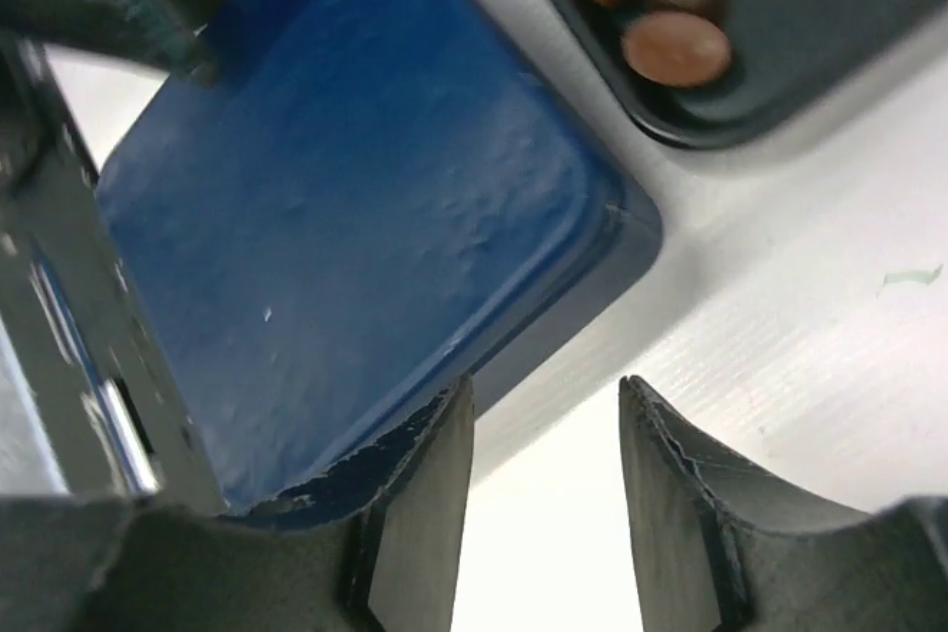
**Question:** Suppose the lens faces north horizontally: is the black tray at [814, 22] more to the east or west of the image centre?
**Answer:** East

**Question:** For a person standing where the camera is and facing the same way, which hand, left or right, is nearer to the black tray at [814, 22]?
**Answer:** Right

